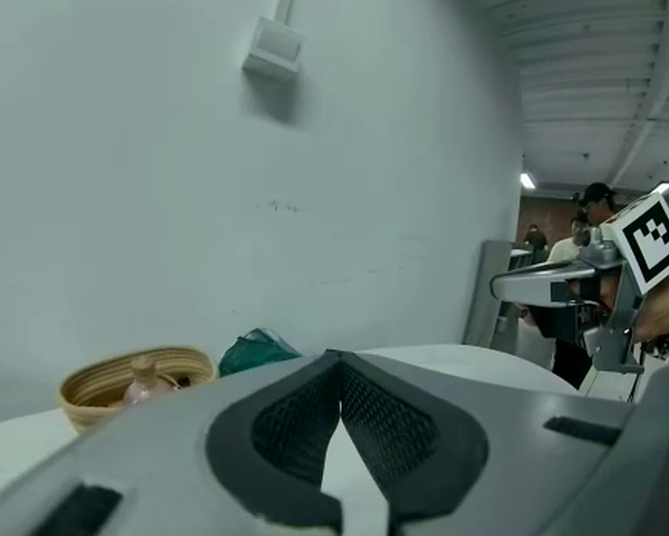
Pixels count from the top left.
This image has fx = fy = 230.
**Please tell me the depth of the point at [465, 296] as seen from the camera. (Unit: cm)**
about 103.3 centimeters

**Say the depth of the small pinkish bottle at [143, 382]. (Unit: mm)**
about 238 millimeters

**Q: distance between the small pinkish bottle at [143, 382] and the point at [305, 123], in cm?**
about 48.2 centimeters

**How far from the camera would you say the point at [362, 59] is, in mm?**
about 409 millimeters

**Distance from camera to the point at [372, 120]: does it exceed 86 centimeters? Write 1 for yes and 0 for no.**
0

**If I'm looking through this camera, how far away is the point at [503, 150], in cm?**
about 107.1 centimeters

